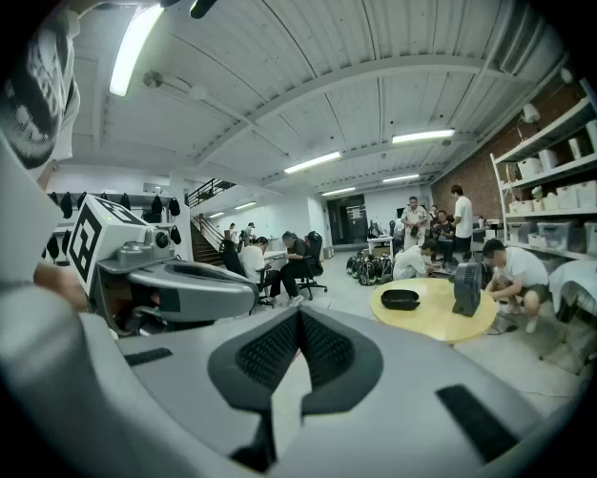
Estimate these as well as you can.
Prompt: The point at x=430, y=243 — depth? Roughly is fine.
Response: 1.56 metres

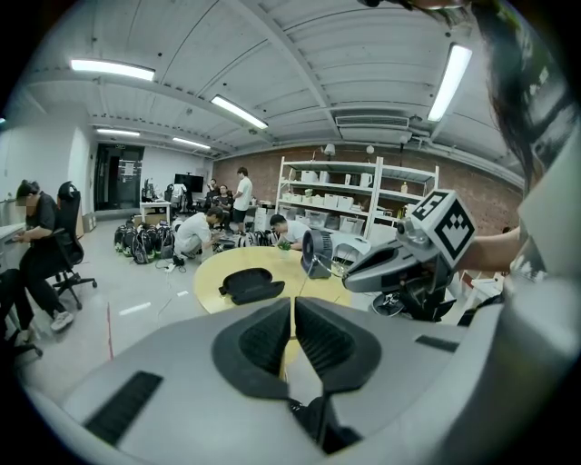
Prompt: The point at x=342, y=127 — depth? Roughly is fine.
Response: 2.15 metres

